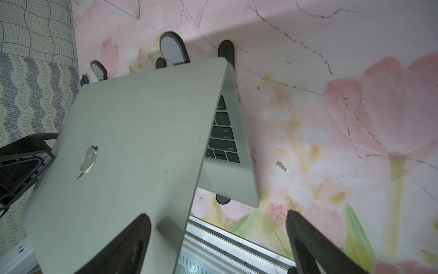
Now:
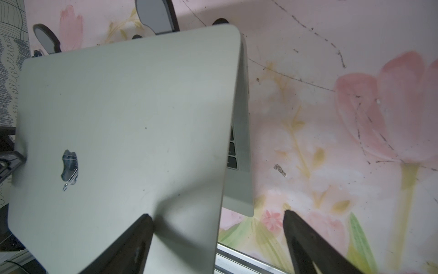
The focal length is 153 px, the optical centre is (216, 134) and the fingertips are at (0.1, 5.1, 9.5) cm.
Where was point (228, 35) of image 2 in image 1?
[218, 67]
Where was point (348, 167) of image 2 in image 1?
[341, 161]
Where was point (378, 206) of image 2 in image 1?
[371, 197]
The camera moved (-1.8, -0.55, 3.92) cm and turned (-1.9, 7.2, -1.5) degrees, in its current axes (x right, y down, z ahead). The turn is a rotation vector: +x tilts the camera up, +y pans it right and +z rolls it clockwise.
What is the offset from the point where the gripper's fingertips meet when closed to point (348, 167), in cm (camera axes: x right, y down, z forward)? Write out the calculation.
Same point in image 1: (341, 161)
Lens distortion: small
Corrected for the turn = (341, 161) rotated by (1.9, -7.2, 1.5) degrees = (311, 156)
Shift in x = 311 - 348 = -37 px
Pixels from centre = 311 - 216 = 95 px
Depth = (focal length * move right - pixels from centre * move ahead) / shift = (153 * (-1.8) - 95 * 3.92) / (-37) = (-275.4 - 372.4) / (-37) = -647.8 / (-37) = 17.5 cm
Right of the camera ~ 15.1 cm
Down from the camera ~ 3.6 cm
Offset = (right, down, depth) - fingertips = (15.1, 3.6, 17.5) - (0.1, 5.1, 9.5) = (15.0, -1.5, 8.0) cm
Between the fingers? no
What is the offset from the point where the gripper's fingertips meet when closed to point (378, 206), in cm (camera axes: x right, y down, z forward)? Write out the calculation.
Same point in image 1: (371, 197)
Lens distortion: small
Corrected for the turn = (371, 197) rotated by (1.9, -7.2, 1.5) degrees = (333, 188)
Shift in x = 333 - 378 = -45 px
Pixels from centre = 333 - 216 = 117 px
Depth = (focal length * move right - pixels from centre * move ahead) / shift = (153 * (-1.8) - 117 * 3.92) / (-45) = (-275.4 - 458.64) / (-45) = -734.04 / (-45) = 16.3 cm
Right of the camera ~ 17.3 cm
Down from the camera ~ 7.2 cm
Offset = (right, down, depth) - fingertips = (17.3, 7.2, 16.3) - (0.1, 5.1, 9.5) = (17.2, 2.1, 6.8) cm
Between the fingers? no
